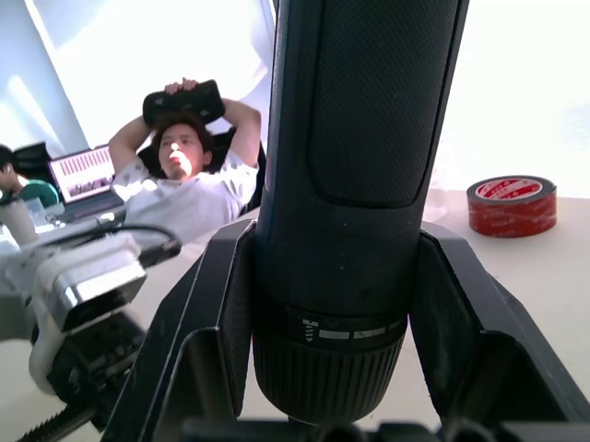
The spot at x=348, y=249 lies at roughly 7.2 centimeters from the camera.
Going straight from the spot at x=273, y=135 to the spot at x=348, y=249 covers 2.7 centimeters.
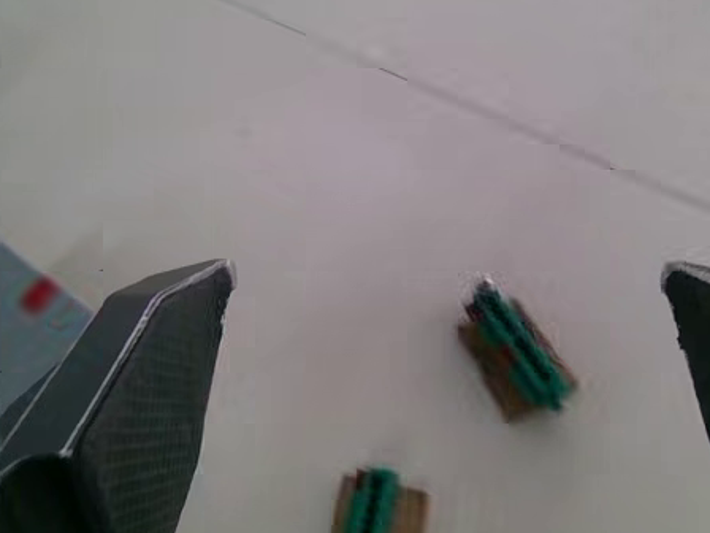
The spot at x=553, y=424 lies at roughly 19.8 centimeters from the camera.
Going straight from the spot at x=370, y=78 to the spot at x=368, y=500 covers 20.4 centimeters.
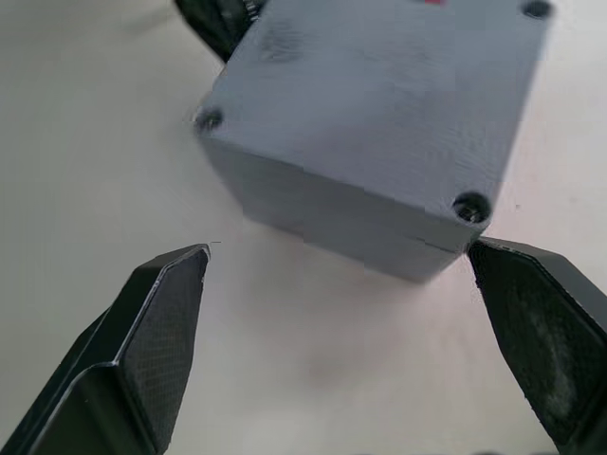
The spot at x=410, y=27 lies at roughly 10.7 centimeters from the camera.
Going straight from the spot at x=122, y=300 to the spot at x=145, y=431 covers 2.3 centimeters.
